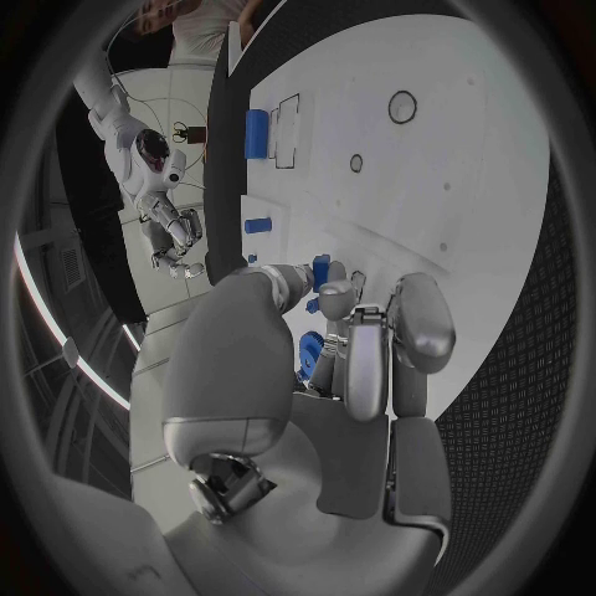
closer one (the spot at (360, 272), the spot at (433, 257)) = spot at (433, 257)
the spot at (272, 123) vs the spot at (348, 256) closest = spot at (348, 256)
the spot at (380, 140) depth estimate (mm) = 95
